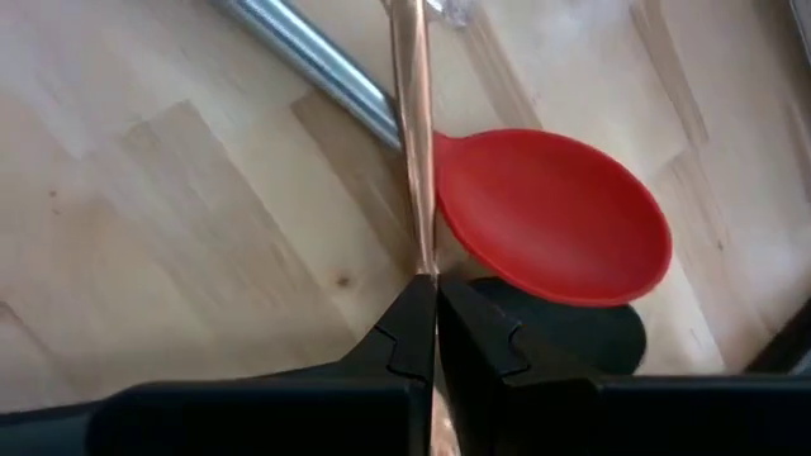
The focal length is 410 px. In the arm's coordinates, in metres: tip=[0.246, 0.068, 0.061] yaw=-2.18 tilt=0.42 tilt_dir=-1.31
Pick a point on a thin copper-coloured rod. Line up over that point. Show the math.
Thin copper-coloured rod: pixel (422, 253)
Spot straight below the gripper: (380, 259)
Offset right in the image ≈ 0.018 m
Offset up in the image ≈ 0.003 m
Image right, in the arm's axes = (cos(yaw), sin(yaw)) = (cos(-2.18), sin(-2.18)) = (-0.572, -0.820)
Image up, in the arm's axes = (-sin(yaw), cos(yaw)) = (0.820, -0.572)
Move = offset right · image right + offset up · image up = 0.018 · (-0.572, -0.820) + 0.003 · (0.820, -0.572) = (-0.008, -0.016) m
Target = tip + move = (0.246, 0.068) + (-0.008, -0.016) = (0.238, 0.052) m
Length of the move = √((-0.008)² + (-0.016)²) = 0.018 m
Lined up to begin with (within 0.02 m)? 0.018 < 0.02, so yes
